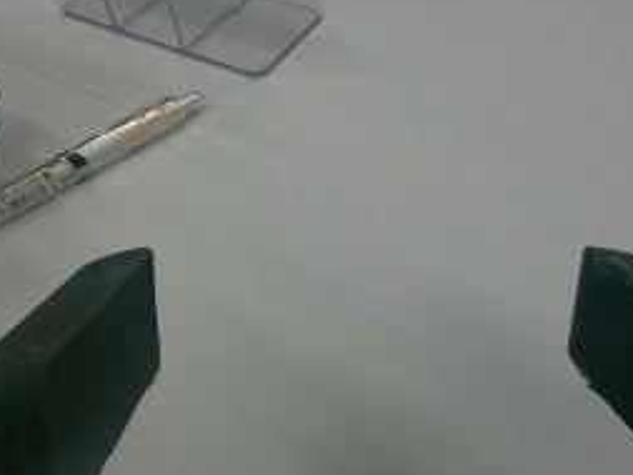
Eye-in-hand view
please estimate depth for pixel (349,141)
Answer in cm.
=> 21.5 cm.
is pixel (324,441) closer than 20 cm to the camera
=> Yes.
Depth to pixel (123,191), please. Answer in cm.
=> 20.4 cm.
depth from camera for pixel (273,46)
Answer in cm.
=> 25.3 cm.
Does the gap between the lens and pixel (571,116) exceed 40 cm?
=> No.
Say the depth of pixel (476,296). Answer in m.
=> 0.170 m.
